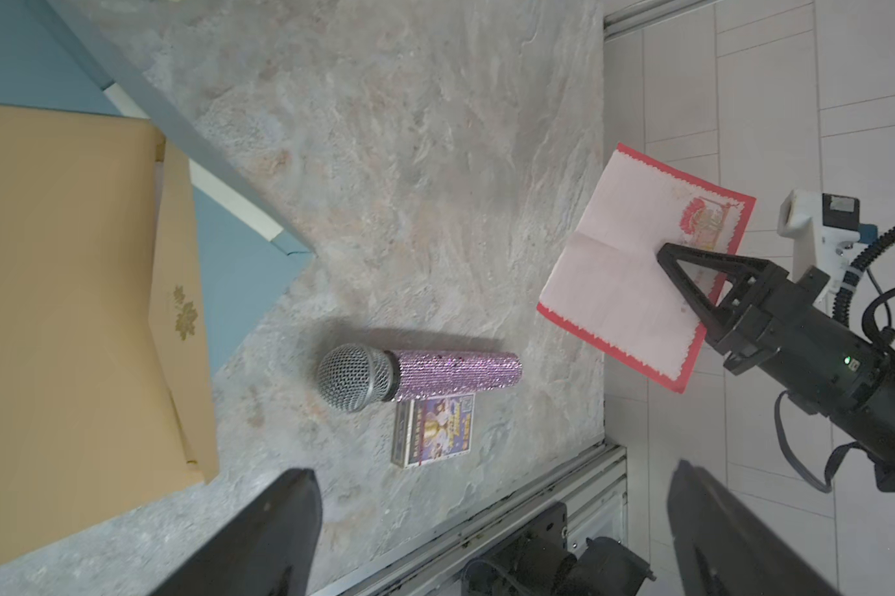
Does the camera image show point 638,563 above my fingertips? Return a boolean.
false

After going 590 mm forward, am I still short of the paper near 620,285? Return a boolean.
false

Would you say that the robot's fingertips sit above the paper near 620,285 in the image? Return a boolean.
false

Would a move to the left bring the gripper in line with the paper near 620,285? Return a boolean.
false

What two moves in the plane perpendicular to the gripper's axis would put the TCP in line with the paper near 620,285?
right by 108 mm and down by 119 mm

